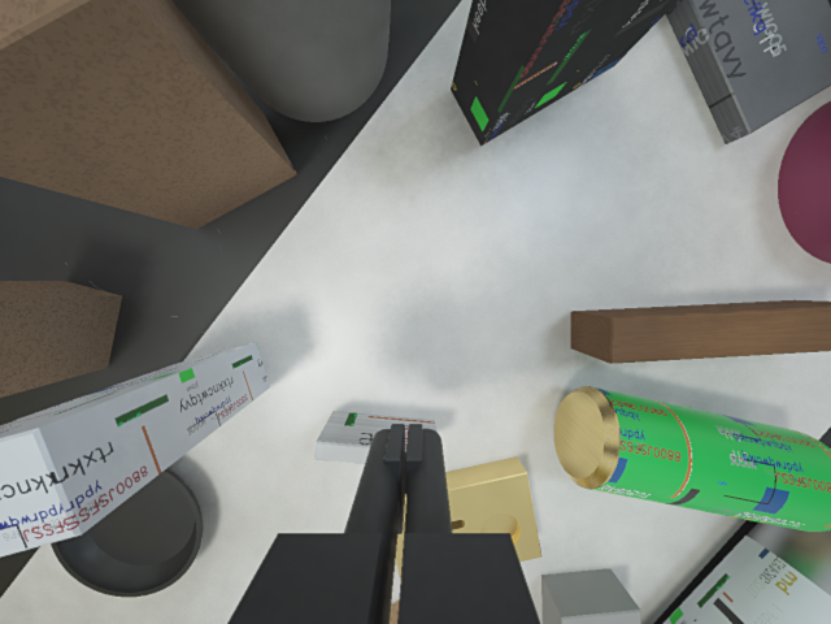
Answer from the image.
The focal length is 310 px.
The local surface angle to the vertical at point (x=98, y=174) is 0°.
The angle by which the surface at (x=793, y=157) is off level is 88°.
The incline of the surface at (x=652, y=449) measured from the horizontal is 19°.
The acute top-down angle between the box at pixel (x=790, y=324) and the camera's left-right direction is 3°.
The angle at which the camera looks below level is 84°.
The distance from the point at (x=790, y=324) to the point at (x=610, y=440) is 112mm.
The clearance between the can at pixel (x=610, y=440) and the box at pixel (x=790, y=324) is 17mm.
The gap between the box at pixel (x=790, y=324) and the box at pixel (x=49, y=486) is 186mm.
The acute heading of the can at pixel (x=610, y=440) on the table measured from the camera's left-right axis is 13°.
